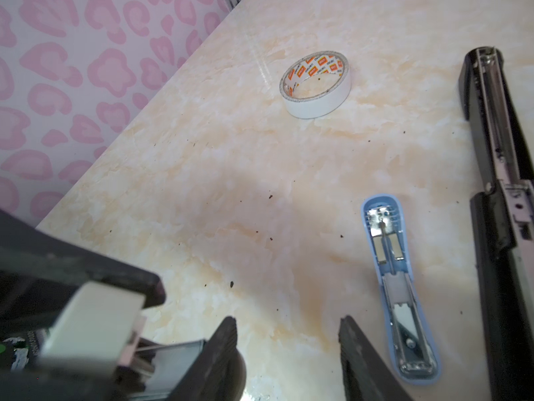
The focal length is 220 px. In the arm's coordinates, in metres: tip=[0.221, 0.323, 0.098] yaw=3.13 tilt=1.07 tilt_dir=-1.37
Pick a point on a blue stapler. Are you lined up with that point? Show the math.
Blue stapler: pixel (393, 277)
Going straight down, the gripper lands at: (328, 338)
Error right in the image ≈ 0.054 m
Error up in the image ≈ 0.033 m
Image right, in the arm's axes = (cos(yaw), sin(yaw)) = (cos(3.13), sin(3.13)) = (-1.000, 0.012)
Image up, in the arm's axes = (-sin(yaw), cos(yaw)) = (-0.012, -1.000)
Move = error right × image right + error up × image up = 0.054 × (-1.000, 0.012) + 0.033 × (-0.012, -1.000) = (-0.054, -0.032) m
Target = tip + move = (0.221, 0.323) + (-0.054, -0.032) = (0.167, 0.291) m
Length of the move = √((-0.054)² + (-0.032)²) = 0.063 m
Lined up (within 0.02 m)? 0.063 ≥ 0.02, so no
